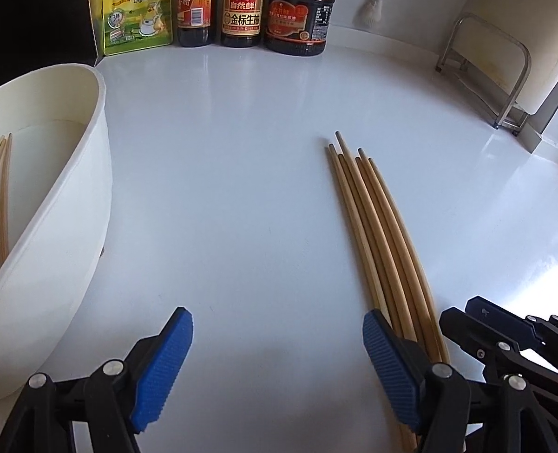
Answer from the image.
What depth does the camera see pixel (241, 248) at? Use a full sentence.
The distance between the lens and pixel (241, 248) is 175mm.
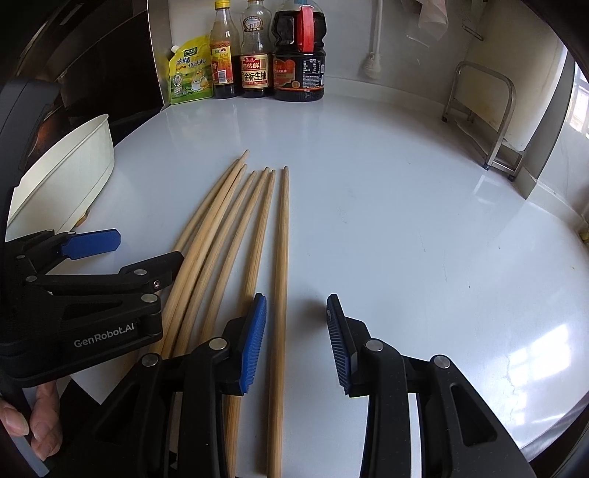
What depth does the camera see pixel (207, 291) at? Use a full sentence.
The distance between the lens and pixel (207, 291) is 134mm.
